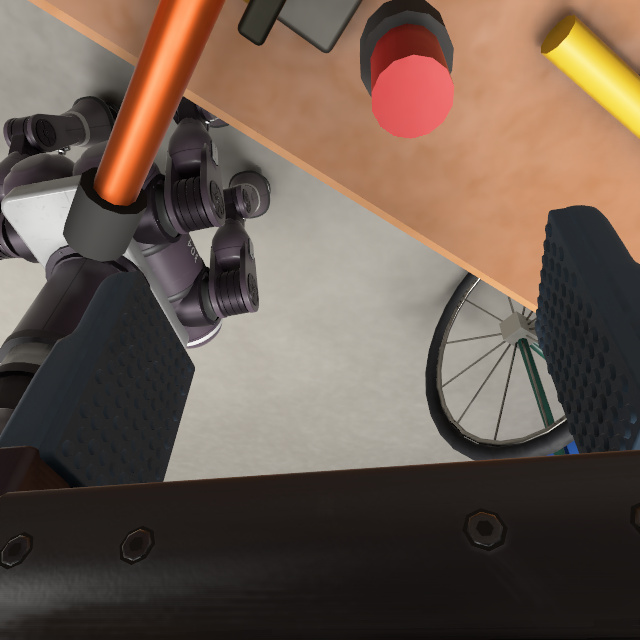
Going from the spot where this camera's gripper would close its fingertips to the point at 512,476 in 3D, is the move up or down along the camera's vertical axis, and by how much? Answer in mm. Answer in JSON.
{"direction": "down", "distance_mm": 24}

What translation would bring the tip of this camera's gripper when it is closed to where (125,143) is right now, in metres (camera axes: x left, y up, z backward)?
(0.152, 0.127, -0.254)

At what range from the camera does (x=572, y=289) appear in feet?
0.329

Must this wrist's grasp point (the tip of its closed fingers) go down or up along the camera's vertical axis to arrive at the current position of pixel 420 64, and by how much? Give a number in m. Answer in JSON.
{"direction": "up", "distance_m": 0.113}

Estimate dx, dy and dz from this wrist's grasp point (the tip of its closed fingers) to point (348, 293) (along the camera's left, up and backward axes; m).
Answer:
(-0.092, 0.086, -1.632)

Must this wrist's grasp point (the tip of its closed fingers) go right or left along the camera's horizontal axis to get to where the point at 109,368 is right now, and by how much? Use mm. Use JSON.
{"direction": "left", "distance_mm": 51}

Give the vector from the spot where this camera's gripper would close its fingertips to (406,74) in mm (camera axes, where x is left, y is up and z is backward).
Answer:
(-35, 110, -110)

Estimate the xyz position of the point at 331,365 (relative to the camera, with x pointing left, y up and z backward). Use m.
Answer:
(-0.046, -0.180, -2.034)

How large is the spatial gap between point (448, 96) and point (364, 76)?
6.4 centimetres

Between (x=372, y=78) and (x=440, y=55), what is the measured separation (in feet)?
0.112

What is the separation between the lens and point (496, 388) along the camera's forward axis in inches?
81.59

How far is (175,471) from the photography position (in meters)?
2.710

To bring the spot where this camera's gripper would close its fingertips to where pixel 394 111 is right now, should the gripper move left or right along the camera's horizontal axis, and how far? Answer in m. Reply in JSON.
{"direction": "right", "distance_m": 0.031}

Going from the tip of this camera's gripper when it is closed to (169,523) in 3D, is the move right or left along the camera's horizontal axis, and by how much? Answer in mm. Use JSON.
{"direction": "left", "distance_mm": 26}

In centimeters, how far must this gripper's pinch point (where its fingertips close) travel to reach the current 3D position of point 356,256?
153.6

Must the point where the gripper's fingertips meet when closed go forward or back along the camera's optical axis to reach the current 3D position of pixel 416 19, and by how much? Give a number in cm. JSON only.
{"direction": "forward", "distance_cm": 13.8}

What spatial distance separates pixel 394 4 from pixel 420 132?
82 millimetres

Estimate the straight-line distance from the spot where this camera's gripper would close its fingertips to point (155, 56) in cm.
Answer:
29.3

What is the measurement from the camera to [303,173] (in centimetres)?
145.6

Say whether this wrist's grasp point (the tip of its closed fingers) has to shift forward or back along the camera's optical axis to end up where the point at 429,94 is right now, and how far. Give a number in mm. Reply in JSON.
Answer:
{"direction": "forward", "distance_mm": 116}
